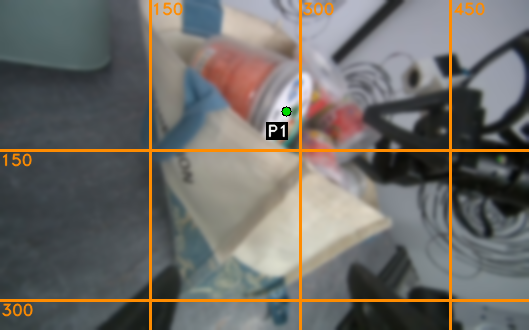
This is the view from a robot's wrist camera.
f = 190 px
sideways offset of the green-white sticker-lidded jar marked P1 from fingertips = Right 2 cm
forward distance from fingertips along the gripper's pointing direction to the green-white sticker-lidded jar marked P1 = 9 cm
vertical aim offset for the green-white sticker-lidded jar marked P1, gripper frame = Up 6 cm
